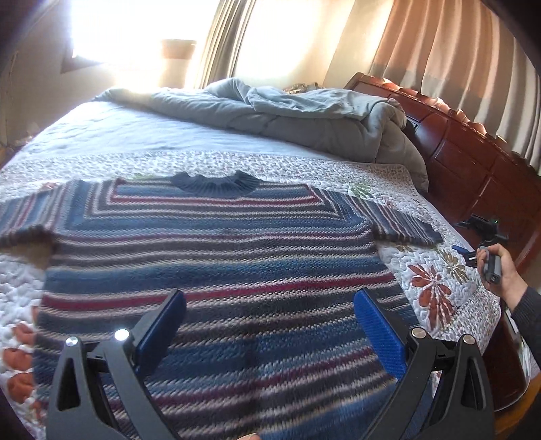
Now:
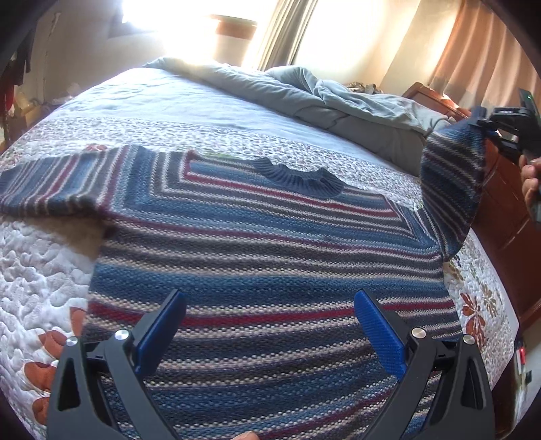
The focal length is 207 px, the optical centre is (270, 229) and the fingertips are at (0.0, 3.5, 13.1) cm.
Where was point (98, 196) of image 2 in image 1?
[47, 223]
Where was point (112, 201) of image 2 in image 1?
[57, 225]
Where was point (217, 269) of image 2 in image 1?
[123, 265]
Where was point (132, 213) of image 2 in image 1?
[69, 232]
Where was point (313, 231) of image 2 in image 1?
[213, 227]
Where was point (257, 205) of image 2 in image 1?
[165, 213]
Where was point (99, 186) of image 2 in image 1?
[49, 216]
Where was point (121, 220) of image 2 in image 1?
[62, 239]
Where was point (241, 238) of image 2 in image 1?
[145, 240]
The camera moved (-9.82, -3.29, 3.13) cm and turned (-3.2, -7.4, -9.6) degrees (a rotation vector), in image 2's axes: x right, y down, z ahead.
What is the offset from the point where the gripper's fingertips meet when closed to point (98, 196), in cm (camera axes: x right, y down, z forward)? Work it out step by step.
Same point in image 1: (47, 223)
Lens distortion: too large to triangulate
Depth by eye ≈ 17.4 cm
Right of the camera ≈ -19.8 cm
Down from the camera ≈ -3.9 cm
From the fingertips = (right, down, depth) - fingertips = (-19.8, -3.9, 17.4) - (0.0, 3.5, 13.1) = (-19.8, -7.4, 4.3) cm
Between the fingers? no
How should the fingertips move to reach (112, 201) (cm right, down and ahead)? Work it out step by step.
Same point in image 1: (57, 225)
Lens distortion: too large to triangulate
Depth by eye ≈ 17.8 cm
Right of the camera ≈ -17.5 cm
Down from the camera ≈ -3.2 cm
From the fingertips = (right, down, depth) - fingertips = (-17.5, -3.2, 17.8) - (0.0, 3.5, 13.1) = (-17.5, -6.7, 4.7) cm
Between the fingers? no
